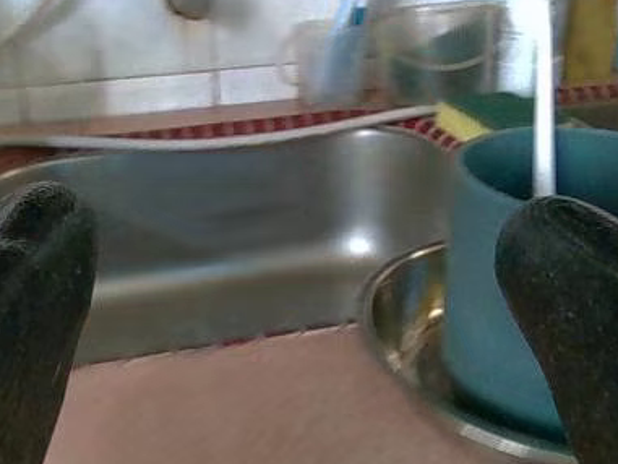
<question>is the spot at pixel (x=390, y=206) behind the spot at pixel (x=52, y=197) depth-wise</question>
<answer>Yes</answer>
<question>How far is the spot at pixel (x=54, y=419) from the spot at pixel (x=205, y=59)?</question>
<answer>59.3 centimetres</answer>
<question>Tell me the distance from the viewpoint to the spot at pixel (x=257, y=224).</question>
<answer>63.8 centimetres</answer>
